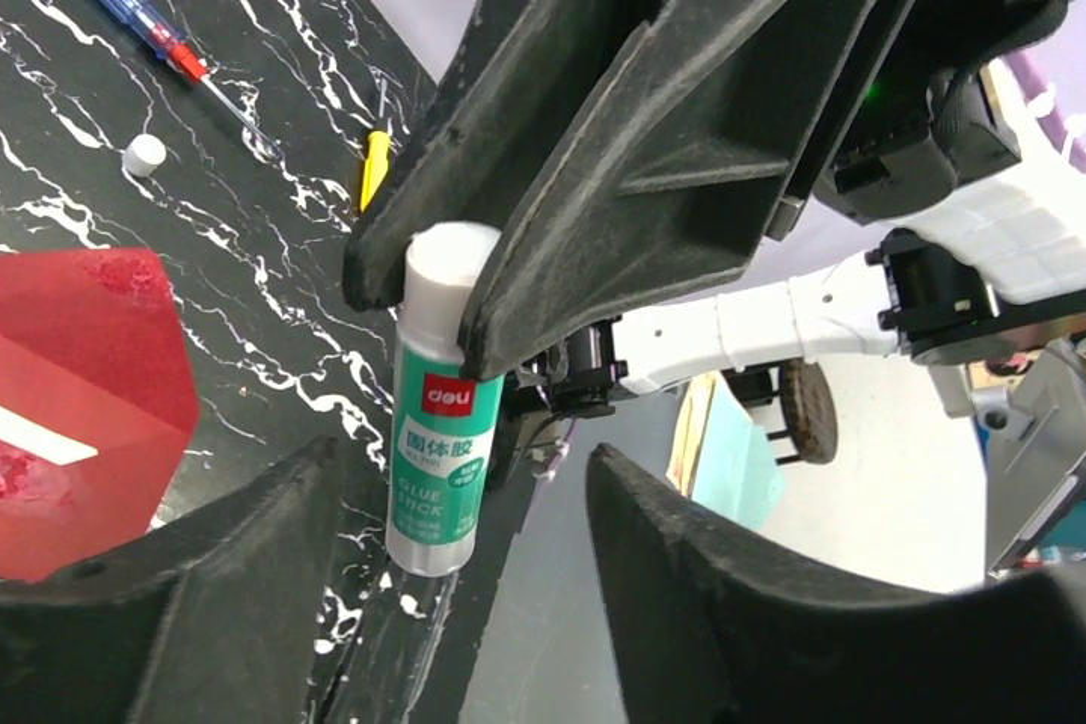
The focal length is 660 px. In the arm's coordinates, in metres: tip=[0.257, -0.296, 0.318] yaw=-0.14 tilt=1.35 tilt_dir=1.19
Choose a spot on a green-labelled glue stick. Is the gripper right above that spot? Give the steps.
Green-labelled glue stick: at (447, 379)
Spot straight below the gripper: (47, 541)
Error right in the picture ~ -0.035 m, after correcting for the viewing angle (in raw pixels, the point is right of the landing spot)
Error up in the picture ~ -0.001 m
Picture right, in the arm's axes = (cos(yaw), sin(yaw)) = (cos(-0.14), sin(-0.14)) = (0.990, -0.140)
Picture up, in the arm's axes = (-sin(yaw), cos(yaw)) = (0.140, 0.990)
Move = error right * picture right + error up * picture up = -0.035 * (0.990, -0.140) + (-0.001) * (0.140, 0.990) = (-0.035, 0.004) m
New position = tip + move = (0.257, -0.296) + (-0.035, 0.004) = (0.222, -0.292) m
Length of the move = sqrt((-0.035)**2 + 0.004**2) = 0.035 m
Lined up (within 0.02 m)? 0.035 >= 0.02, so no
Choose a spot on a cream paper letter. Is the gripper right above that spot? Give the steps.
Cream paper letter: at (24, 427)
Spot straight below the gripper: (47, 541)
Error right in the picture ~ -0.023 m
Error up in the picture ~ 0.056 m
Picture right, in the arm's axes = (cos(yaw), sin(yaw)) = (cos(-0.14), sin(-0.14)) = (0.990, -0.140)
Picture up, in the arm's axes = (-sin(yaw), cos(yaw)) = (0.140, 0.990)
Move = error right * picture right + error up * picture up = -0.023 * (0.990, -0.140) + 0.056 * (0.140, 0.990) = (-0.015, 0.059) m
New position = tip + move = (0.257, -0.296) + (-0.015, 0.059) = (0.242, -0.237) m
Length of the move = sqrt((-0.015)**2 + 0.059**2) = 0.061 m
Lined up (within 0.02 m)? 0.061 >= 0.02, so no
